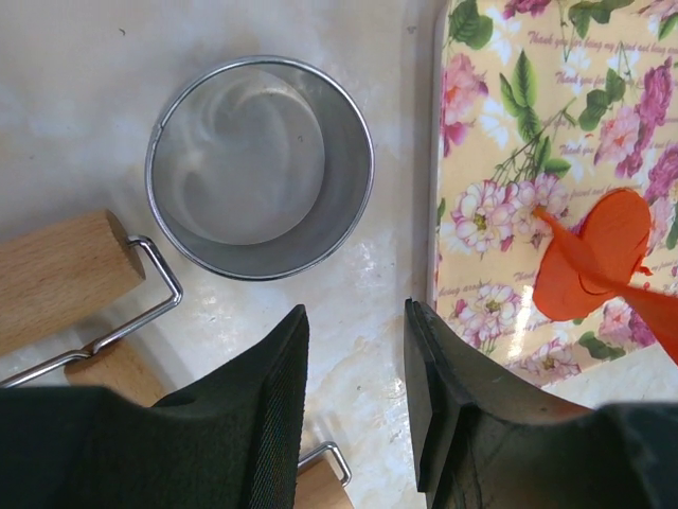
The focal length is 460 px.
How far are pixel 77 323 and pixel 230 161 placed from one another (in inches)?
3.10

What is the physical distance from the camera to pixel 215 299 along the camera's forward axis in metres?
0.183

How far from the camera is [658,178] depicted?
0.884 feet

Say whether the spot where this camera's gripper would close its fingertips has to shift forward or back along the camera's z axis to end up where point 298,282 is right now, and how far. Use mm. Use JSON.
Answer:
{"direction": "forward", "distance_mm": 47}

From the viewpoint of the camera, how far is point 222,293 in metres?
0.184

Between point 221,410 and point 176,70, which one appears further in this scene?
point 176,70

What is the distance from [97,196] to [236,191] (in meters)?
0.046

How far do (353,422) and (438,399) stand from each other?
151 millimetres

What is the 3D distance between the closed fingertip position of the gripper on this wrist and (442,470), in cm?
6.6

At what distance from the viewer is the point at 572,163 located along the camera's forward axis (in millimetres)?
236

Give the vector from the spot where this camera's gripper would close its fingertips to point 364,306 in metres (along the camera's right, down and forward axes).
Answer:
(0.004, 0.005, 0.065)

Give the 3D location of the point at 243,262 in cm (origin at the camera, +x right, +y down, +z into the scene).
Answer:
(-3.3, 0.3, 16.2)

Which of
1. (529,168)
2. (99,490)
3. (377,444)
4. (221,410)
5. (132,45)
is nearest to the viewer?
(99,490)

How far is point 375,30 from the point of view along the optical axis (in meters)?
0.176

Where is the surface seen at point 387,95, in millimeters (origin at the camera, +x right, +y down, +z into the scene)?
(20, -65, 186)

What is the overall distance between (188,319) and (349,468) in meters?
0.109

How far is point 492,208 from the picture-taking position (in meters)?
0.223

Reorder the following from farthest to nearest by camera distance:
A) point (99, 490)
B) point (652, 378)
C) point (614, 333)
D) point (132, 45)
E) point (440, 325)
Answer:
point (652, 378) → point (614, 333) → point (132, 45) → point (440, 325) → point (99, 490)

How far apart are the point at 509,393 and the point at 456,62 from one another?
0.158 metres

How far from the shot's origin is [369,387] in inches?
9.05

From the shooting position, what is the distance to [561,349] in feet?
0.931

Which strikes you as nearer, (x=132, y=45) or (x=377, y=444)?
(x=132, y=45)

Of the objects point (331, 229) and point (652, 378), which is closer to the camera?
point (331, 229)

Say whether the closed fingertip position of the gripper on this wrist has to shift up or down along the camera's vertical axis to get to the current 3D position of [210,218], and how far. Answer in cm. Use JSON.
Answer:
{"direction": "up", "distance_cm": 3.2}

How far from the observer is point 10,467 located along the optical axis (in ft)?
0.104

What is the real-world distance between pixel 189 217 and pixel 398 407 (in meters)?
0.148

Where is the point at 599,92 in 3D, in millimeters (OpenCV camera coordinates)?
(135, -84, 229)
